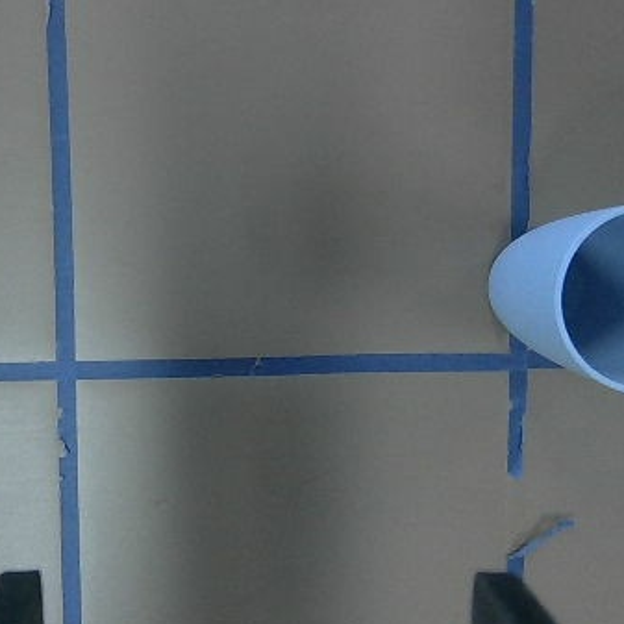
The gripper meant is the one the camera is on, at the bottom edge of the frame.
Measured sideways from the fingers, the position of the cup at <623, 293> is 21 centimetres right.
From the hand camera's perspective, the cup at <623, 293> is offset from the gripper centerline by 3 centimetres up.
